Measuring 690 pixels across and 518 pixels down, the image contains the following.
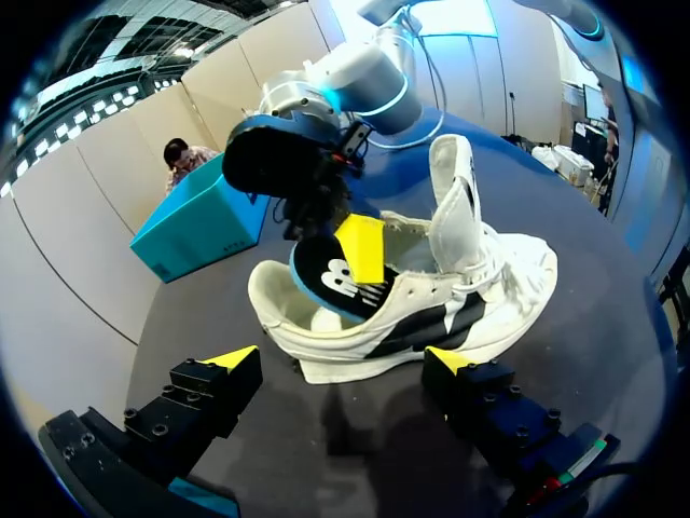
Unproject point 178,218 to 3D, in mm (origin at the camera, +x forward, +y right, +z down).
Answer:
(330, -299, -83)

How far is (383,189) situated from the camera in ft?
1.31

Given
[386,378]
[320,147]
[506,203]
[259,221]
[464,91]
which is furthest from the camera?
[464,91]

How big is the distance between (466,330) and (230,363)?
0.16m

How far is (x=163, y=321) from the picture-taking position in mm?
352

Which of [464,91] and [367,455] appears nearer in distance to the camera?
[367,455]

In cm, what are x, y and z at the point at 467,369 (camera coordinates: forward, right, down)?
(7.3, 4.9, 4.1)

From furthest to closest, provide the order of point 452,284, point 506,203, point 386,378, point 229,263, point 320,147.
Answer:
point 229,263 → point 506,203 → point 386,378 → point 320,147 → point 452,284

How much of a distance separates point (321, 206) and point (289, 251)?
193 mm

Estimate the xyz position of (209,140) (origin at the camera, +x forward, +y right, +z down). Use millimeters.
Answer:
(2120, -1616, -1496)

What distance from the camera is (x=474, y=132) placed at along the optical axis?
1.603ft

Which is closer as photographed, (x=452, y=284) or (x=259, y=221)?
(x=452, y=284)

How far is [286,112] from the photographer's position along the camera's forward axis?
20.0 cm

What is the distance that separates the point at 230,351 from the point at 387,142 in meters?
0.60

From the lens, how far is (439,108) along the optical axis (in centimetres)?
161.7

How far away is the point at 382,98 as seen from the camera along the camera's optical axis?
23.0 cm

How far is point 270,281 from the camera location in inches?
6.30

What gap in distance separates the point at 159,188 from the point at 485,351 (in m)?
2.58

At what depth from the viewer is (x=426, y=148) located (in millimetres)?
478

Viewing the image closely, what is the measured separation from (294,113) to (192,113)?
9.365 feet

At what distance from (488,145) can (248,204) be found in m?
0.57

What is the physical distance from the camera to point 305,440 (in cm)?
16.7

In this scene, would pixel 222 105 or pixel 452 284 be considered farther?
pixel 222 105
